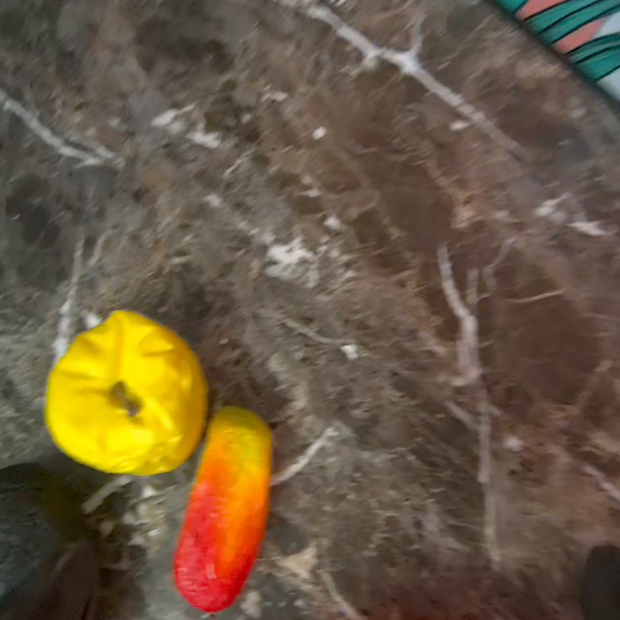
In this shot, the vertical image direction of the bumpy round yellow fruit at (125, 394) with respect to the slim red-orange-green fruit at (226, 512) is up.
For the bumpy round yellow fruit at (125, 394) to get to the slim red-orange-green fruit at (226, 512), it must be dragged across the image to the right.
